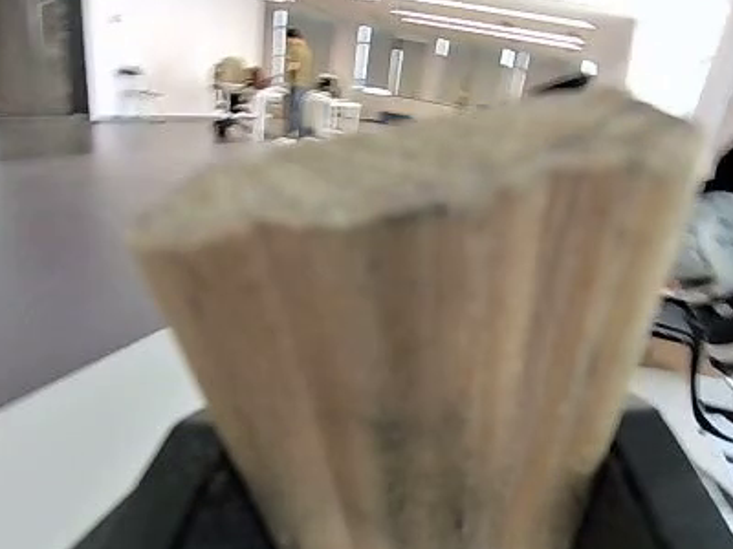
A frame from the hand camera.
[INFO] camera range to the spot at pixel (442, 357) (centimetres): 5
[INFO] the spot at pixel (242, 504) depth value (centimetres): 7
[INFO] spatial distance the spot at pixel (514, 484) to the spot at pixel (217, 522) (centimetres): 3
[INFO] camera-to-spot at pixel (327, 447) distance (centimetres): 6
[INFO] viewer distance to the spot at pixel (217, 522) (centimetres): 6
